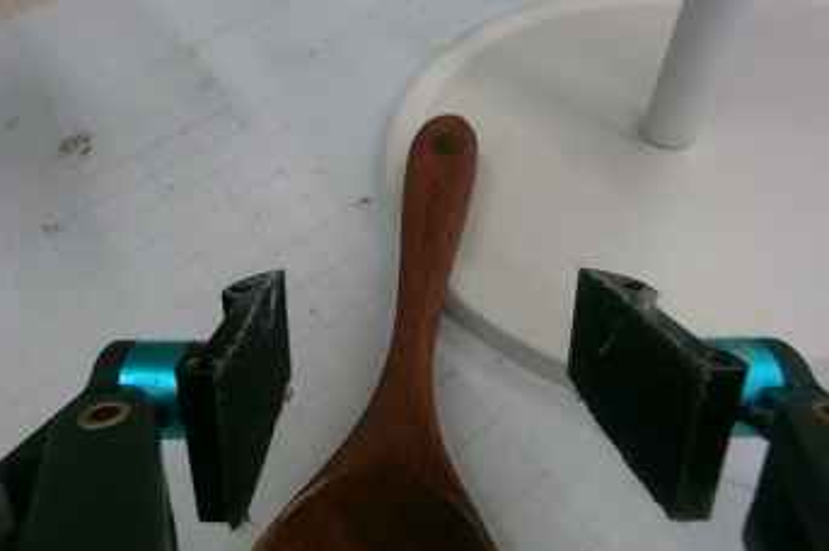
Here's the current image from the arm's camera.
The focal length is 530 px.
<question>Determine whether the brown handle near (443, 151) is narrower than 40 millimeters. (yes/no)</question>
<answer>Yes.</answer>
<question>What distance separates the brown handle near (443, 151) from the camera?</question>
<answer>175 millimeters.</answer>
